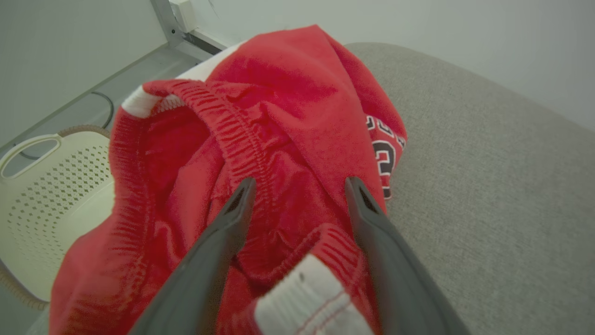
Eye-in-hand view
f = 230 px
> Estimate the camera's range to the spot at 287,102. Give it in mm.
125 mm
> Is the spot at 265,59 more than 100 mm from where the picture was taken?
yes
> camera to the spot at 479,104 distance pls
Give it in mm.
215 mm
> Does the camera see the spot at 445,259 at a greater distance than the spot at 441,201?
no
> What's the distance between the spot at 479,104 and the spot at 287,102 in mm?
205 mm
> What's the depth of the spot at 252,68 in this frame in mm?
131 mm
